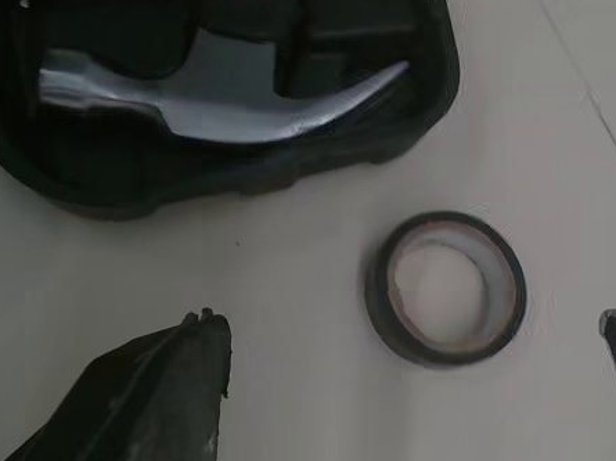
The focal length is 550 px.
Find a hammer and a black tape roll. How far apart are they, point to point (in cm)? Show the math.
Hammer: at (220, 98), depth ~ 17.1 cm
Black tape roll: at (454, 230), depth ~ 20.2 cm
Gap in the image plane ~ 8.7 cm
Depth gap = 20.2 - 17.1 = 3.1 cm
Distance = sqrt(gap in the image plane**2 + depth gap**2) = sqrt(8.7**2 + 3.1**2) = 9.2 cm
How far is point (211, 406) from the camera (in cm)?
8.8
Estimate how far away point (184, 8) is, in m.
0.183
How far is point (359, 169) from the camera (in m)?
0.205
